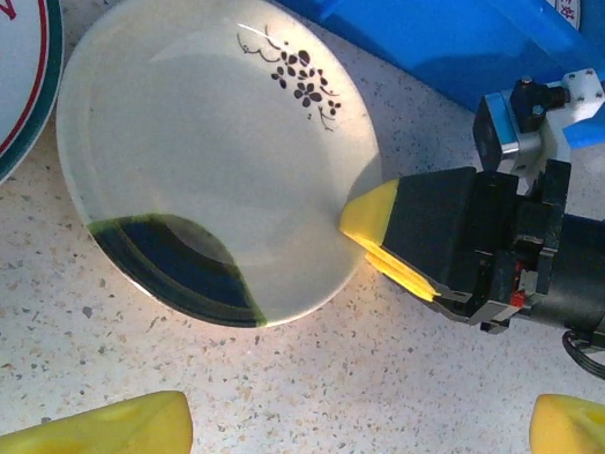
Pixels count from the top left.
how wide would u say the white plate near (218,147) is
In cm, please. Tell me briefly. The white plate near (218,147) is approximately 14.7 centimetres in width.
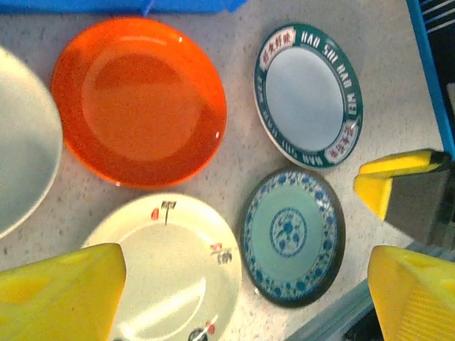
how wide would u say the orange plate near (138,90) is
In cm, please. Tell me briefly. The orange plate near (138,90) is approximately 14.4 centimetres in width.
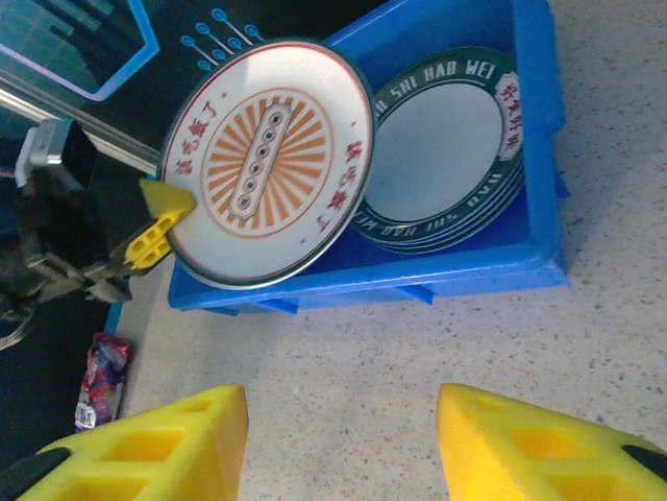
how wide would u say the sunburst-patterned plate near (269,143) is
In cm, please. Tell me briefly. The sunburst-patterned plate near (269,143) is approximately 17.4 centimetres in width.
